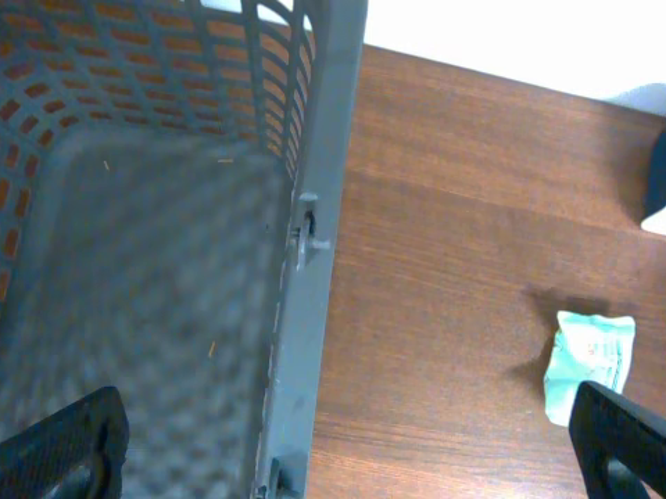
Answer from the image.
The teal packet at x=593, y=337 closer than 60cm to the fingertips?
yes

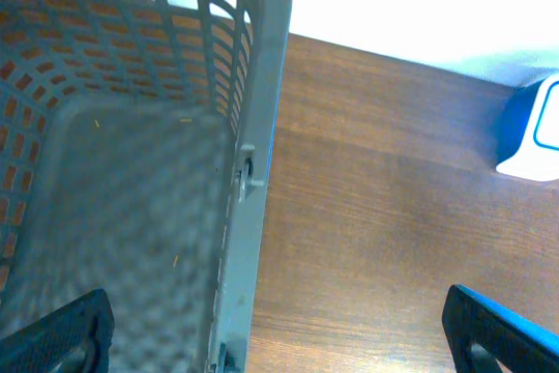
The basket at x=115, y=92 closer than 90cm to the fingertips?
yes

